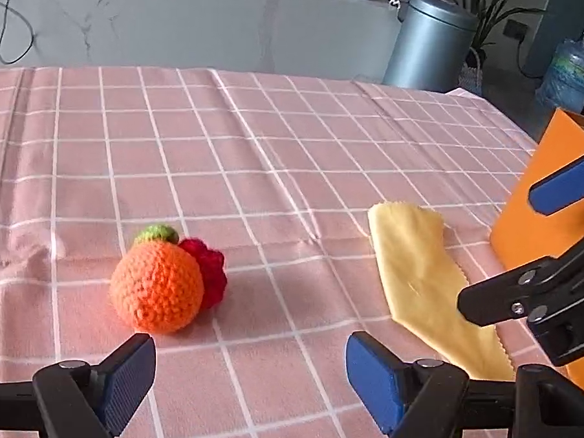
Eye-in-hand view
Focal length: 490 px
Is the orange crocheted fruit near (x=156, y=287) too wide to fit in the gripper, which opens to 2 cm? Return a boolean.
True
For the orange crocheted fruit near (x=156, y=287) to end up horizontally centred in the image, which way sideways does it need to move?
Right
